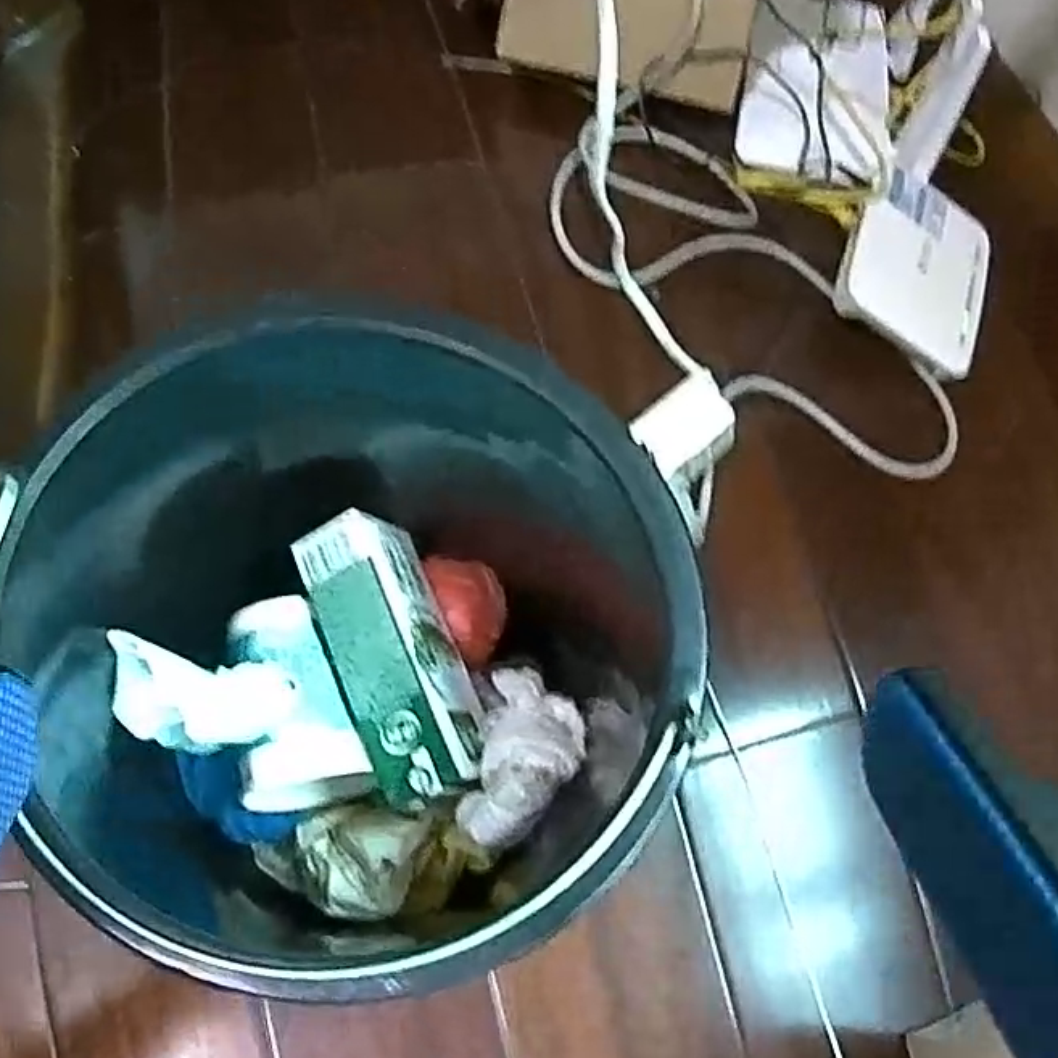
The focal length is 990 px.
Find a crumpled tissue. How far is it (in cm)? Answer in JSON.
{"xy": [532, 749], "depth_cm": 39.5}
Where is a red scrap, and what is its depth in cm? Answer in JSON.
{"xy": [471, 593], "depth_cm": 46.2}
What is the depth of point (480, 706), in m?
0.420
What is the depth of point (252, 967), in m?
0.240
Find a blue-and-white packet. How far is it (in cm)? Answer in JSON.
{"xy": [243, 698], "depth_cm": 39.6}
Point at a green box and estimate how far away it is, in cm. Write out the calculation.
Pixel: (396, 657)
Opposite edges: (335, 684), (451, 640)
Size in pixels = √((451 - 335)² + (684 - 640)²) = 124 px
Actual size ≈ 5.5 cm
Depth = focal length × actual size / size in pixels = 990 × 5.5 / 124 = 43.9 cm
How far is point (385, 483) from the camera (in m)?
0.449
